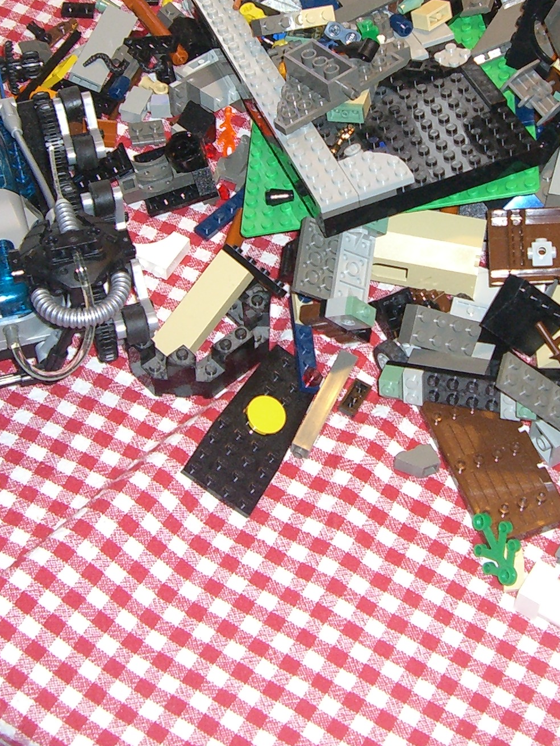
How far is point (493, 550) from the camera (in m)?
0.670
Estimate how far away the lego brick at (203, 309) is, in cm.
71.4
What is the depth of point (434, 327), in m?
0.725
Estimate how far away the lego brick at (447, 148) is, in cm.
74.8
